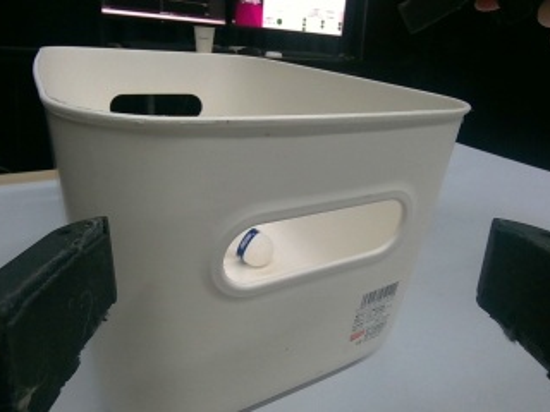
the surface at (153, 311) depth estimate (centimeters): 12.9
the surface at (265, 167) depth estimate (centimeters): 12.2
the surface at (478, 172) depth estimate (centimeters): 61.4
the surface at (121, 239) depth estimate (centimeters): 11.6
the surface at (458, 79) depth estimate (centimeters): 141.5
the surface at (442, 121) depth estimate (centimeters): 15.9
